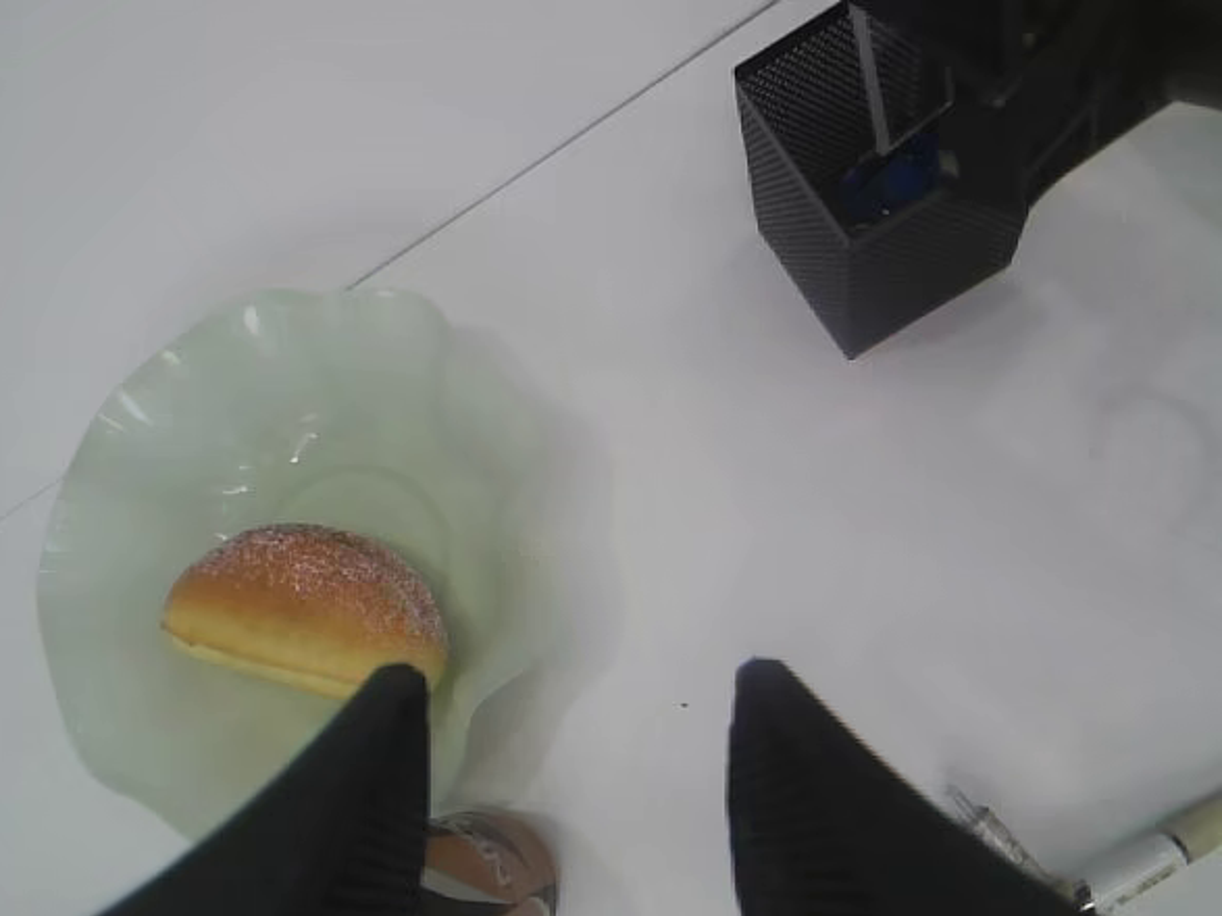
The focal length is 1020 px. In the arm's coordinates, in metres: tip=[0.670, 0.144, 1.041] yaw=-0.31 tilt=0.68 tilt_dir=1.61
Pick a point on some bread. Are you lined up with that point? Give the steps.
Bread: at (302, 604)
Spot straight below the gripper: (766, 743)
Gap right in the picture ≈ -0.159 m
Gap up in the picture ≈ 0.046 m
Picture right, in the arm's axes = (cos(yaw), sin(yaw)) = (cos(-0.31), sin(-0.31)) = (0.952, -0.305)
Picture up, in the arm's axes = (-sin(yaw), cos(yaw)) = (0.305, 0.952)
Move = gap right × picture right + gap up × picture up = -0.159 × (0.952, -0.305) + 0.046 × (0.305, 0.952) = (-0.137, 0.092) m
Goal = tip + move = (0.670, 0.144) + (-0.137, 0.092) = (0.533, 0.236) m
Length of the move = √((-0.137)² + 0.092²) = 0.165 m
Lined up (within 0.02 m)? 0.165 ≥ 0.02, so no
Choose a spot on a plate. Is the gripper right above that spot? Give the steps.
Plate: at (340, 411)
Spot straight below the gripper: (766, 743)
Gap right in the picture ≈ -0.174 m
Gap up in the picture ≈ 0.136 m
Picture right, in the arm's axes = (cos(yaw), sin(yaw)) = (cos(-0.31), sin(-0.31)) = (0.952, -0.305)
Picture up, in the arm's axes = (-sin(yaw), cos(yaw)) = (0.305, 0.952)
Move = gap right × picture right + gap up × picture up = -0.174 × (0.952, -0.305) + 0.136 × (0.305, 0.952) = (-0.124, 0.183) m
Goal = tip + move = (0.670, 0.144) + (-0.124, 0.183) = (0.546, 0.327) m
Length of the move = √((-0.124)² + 0.183²) = 0.221 m
Lined up (within 0.02 m)? 0.221 ≥ 0.02, so no
